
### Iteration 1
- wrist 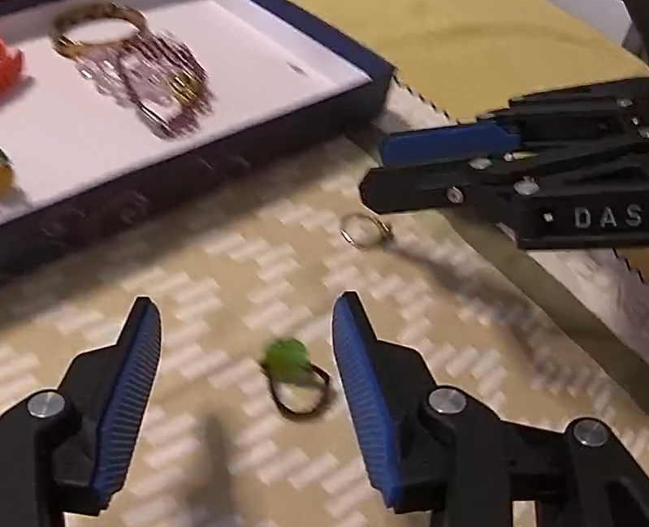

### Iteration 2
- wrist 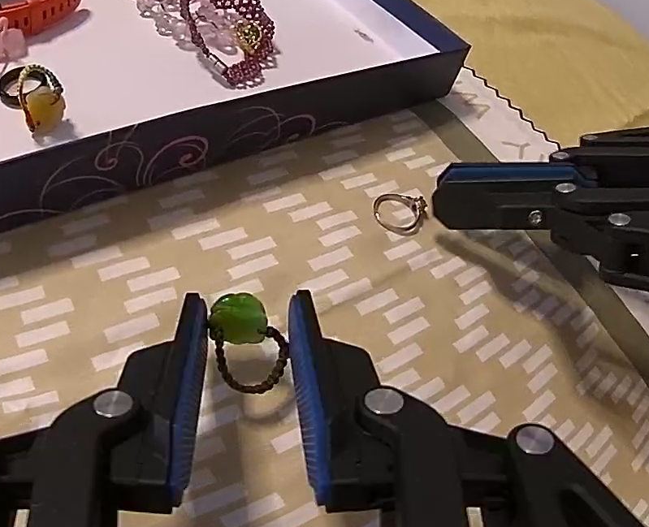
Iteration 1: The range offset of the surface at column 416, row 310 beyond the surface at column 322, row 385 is 2.8 cm.
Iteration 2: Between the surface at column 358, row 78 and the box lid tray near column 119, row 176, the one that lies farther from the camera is the surface at column 358, row 78.
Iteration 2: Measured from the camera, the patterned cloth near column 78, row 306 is 13.5 cm away.
